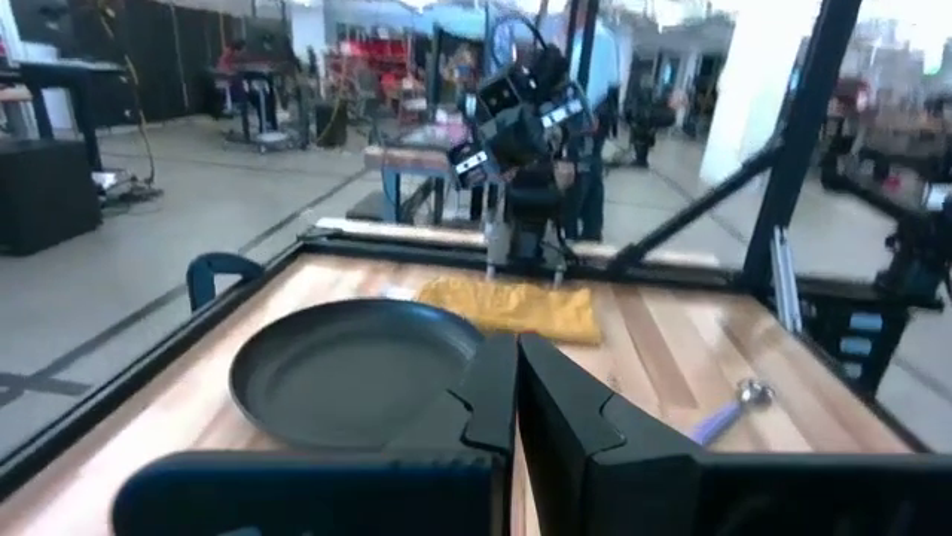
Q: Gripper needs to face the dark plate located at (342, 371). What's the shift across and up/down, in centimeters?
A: left: 14.7 centimeters, then down: 19.9 centimeters
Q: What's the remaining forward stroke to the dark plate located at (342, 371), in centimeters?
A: about 31.8 centimeters
